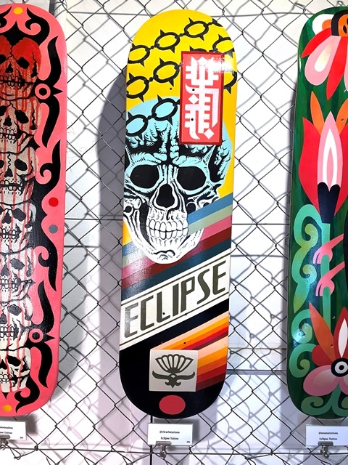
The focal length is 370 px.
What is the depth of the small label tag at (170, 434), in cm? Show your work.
Endpoints: (147, 434), (192, 435)
Physical size ~ 9.1 cm
Apparent size = sqrt((192 - 147)**2 + (435 - 434)**2) = 45 px
Depth = focal length * physical size / apparent size = 370 * 9.1 / 45 = 74.8 cm
